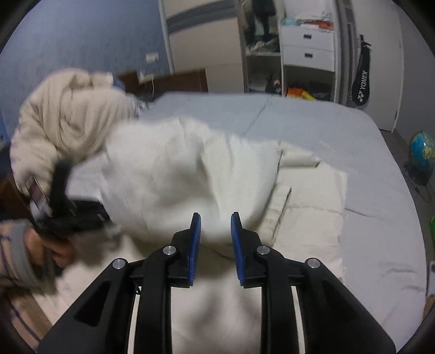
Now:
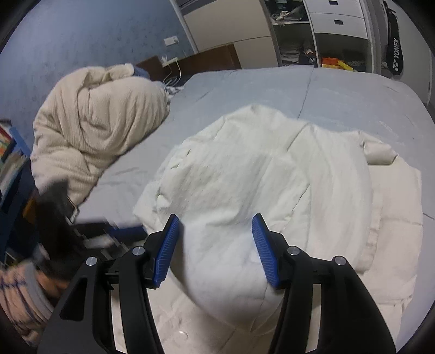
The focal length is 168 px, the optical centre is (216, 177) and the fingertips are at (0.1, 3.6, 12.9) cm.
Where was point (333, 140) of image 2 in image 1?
[245, 145]
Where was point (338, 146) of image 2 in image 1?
[248, 149]
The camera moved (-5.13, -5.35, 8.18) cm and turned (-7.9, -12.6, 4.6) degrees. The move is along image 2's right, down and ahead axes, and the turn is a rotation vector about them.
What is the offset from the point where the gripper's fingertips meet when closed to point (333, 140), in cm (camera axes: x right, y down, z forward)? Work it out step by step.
Same point in image 1: (245, 145)
Lens distortion: too large to triangulate
Estimated depth ≈ 17.8 cm
Right of the camera ≈ 15.3 cm
Down from the camera ≈ -4.8 cm
From the fingertips = (right, down, depth) - fingertips = (15.3, -4.8, 17.8) - (0.1, 3.6, 12.9) = (15.2, -8.4, 4.9) cm
Between the fingers? no
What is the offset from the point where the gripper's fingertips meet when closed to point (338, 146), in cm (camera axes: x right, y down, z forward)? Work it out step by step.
Same point in image 1: (248, 149)
Lens distortion: too large to triangulate
Estimated depth ≈ 17.2 cm
Right of the camera ≈ 15.7 cm
Down from the camera ≈ -4.1 cm
From the fingertips = (right, down, depth) - fingertips = (15.7, -4.1, 17.2) - (0.1, 3.6, 12.9) = (15.6, -7.7, 4.3) cm
Between the fingers? no
